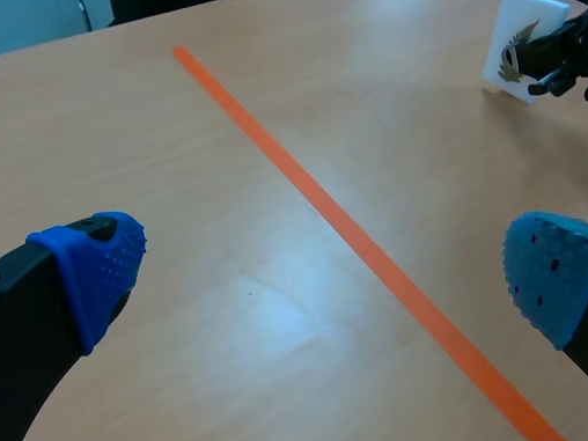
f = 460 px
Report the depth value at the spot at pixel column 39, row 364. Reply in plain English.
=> 8.1 cm, roughly.
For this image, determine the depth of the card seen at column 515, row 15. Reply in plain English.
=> I'd estimate 43.0 cm.
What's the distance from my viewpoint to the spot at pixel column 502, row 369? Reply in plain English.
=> Estimated at 30.2 cm.
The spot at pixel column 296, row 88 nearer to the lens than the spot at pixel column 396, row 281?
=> no
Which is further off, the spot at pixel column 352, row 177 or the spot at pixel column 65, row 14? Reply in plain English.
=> The farther one is the spot at pixel column 65, row 14.
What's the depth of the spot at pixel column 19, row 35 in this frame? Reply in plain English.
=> The depth is 94.7 cm.
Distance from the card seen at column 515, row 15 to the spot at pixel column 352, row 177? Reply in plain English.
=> Estimated: 22.5 cm.
